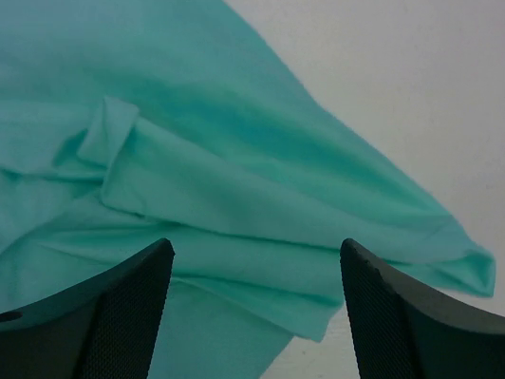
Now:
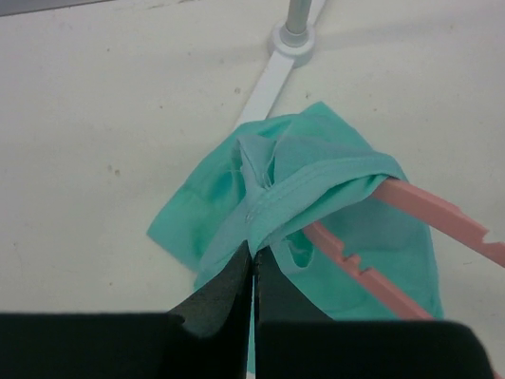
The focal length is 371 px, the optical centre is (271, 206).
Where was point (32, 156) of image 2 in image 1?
out of view
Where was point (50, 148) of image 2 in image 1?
out of view
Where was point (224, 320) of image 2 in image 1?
on the gripper
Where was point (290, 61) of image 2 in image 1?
out of view
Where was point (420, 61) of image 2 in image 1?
out of view
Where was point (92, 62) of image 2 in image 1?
out of view
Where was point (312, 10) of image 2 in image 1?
out of view
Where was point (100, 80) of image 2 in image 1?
out of view
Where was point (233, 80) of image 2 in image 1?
out of view
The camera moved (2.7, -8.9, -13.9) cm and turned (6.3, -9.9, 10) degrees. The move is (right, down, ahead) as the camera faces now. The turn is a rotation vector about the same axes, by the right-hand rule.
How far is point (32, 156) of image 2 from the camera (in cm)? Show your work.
In image 1: out of view, so can't triangulate
Estimated depth ≈ 45.6 cm
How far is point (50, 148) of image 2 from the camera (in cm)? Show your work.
In image 1: out of view, so can't triangulate
Estimated depth ≈ 45.8 cm
